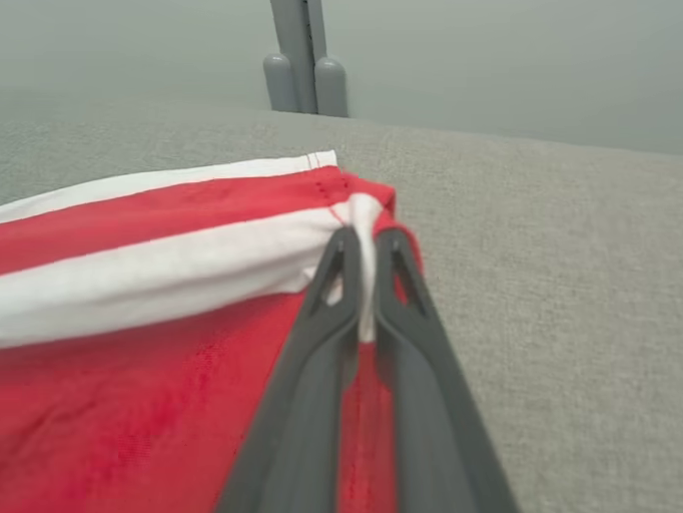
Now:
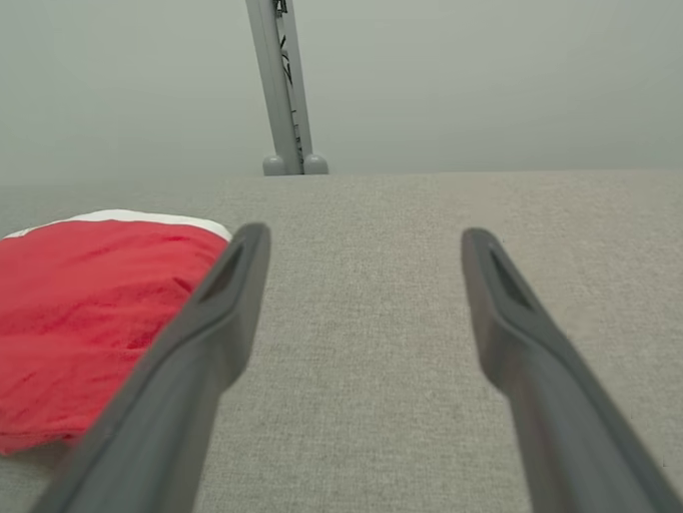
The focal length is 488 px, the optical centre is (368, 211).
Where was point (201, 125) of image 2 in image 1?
[186, 4]
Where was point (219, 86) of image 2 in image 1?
out of view
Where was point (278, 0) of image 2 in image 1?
out of view
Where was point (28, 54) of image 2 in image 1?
out of view
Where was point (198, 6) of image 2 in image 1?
out of view
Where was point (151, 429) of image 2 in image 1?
on the gripper
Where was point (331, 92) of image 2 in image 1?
out of view
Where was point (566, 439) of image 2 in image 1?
on the gripper
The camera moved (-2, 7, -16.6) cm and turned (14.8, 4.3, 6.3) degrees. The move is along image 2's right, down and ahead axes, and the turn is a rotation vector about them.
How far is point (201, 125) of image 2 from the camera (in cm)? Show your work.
Match in image 1: (186, 4)
Lens distortion: small
With the camera's turn undone = (186, 4) rotated by (-14.8, -4.3, -6.3) degrees = (142, 158)
Shift in x = 142 - 201 = -59 px
Pixels from centre = 142 - 368 = -226 px
Depth = (focal length · move right - pixels from centre · move ahead) / shift = (488 · (-2) - (-226) · (-16.6)) / (-59) = (-976 - 3751.6) / (-59) = -4727.6 / (-59) = 80.1 cm
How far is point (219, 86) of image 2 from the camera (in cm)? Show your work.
Match in image 1: out of view, so can't triangulate
Depth by eye ≈ 74.7 cm
